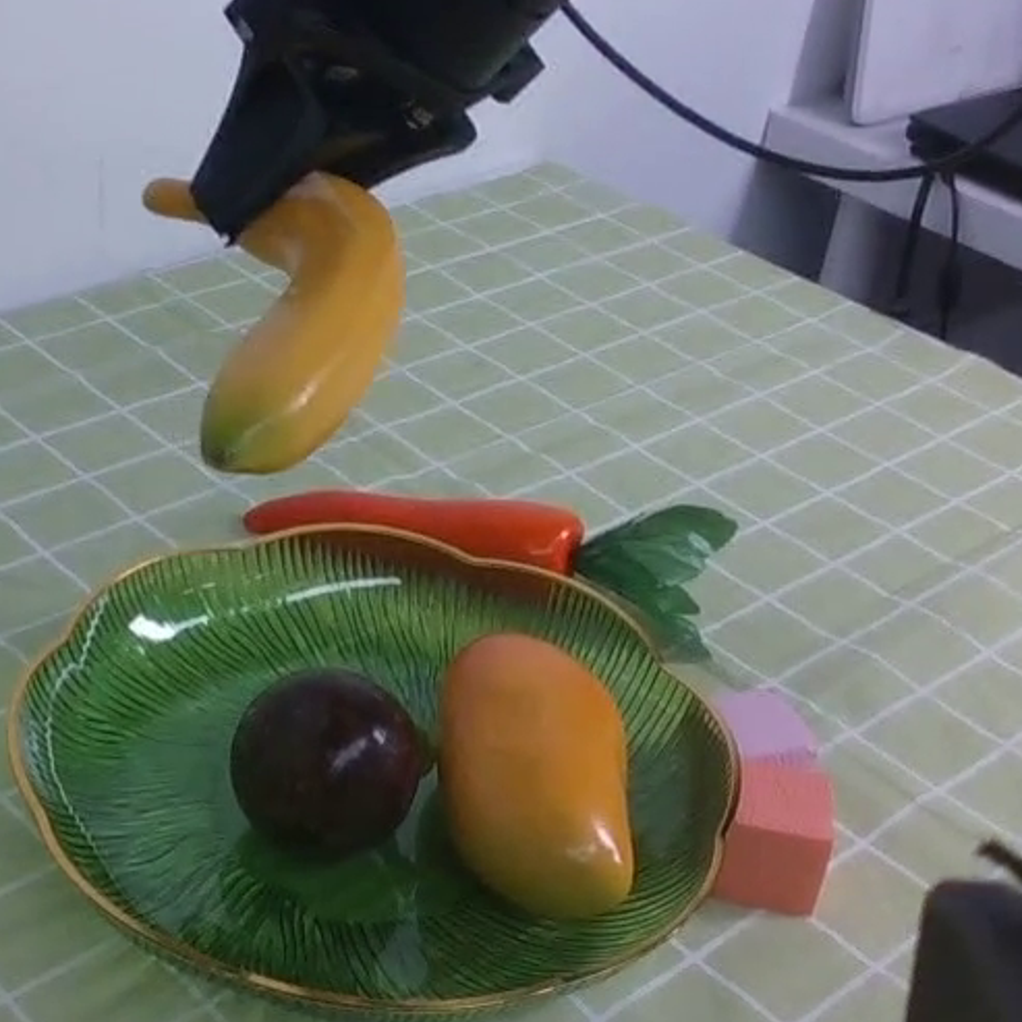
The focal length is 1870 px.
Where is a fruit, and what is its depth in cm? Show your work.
Location: (531, 776)
Edges: (440, 783), (626, 772)
Size in the image = sqrt((626 - 440)**2 + (783 - 772)**2) = 186 px
Real size ~ 5.9 cm
Distance from the camera = focal length * real size / size in the image = 1870 * 5.9 / 186 = 59.3 cm
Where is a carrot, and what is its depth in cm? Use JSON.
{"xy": [651, 552], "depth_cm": 72.6}
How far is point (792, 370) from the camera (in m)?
0.962
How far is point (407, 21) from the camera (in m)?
0.556
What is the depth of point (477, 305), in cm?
98.5
